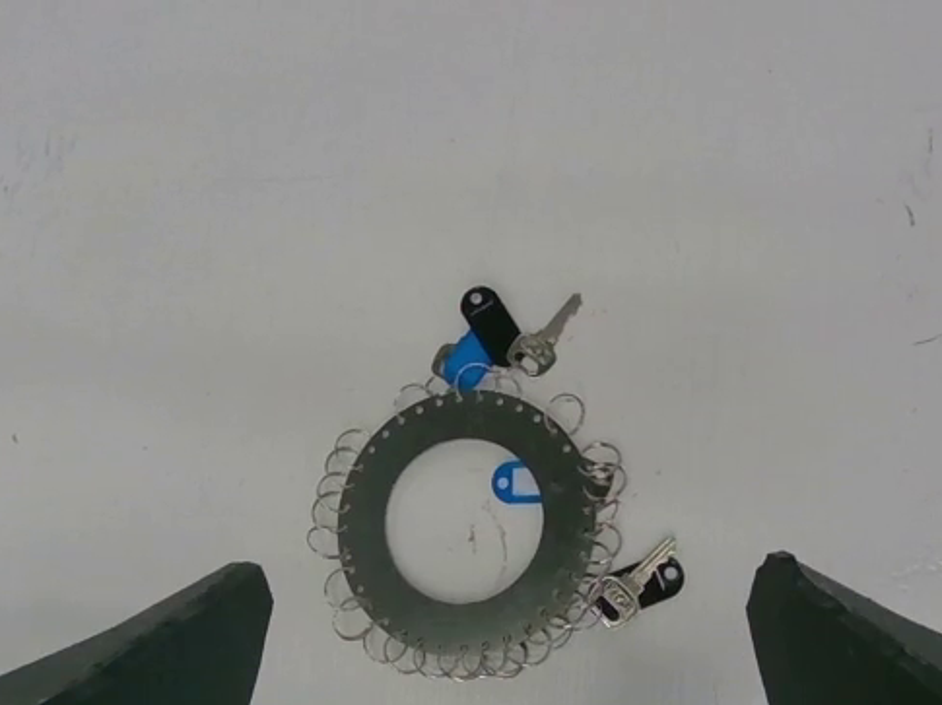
Query: If the photo is cropped starting at the lower edge, would the blue tag at (507, 484) be removed before the black-headed key at (488, 317)?
Options: no | yes
Result: yes
Query: If a printer prints this photo starting from its top edge, which of the black-headed key at (488, 317) or the blue tag at (507, 484) gets printed first?
Options: the blue tag | the black-headed key
Result: the black-headed key
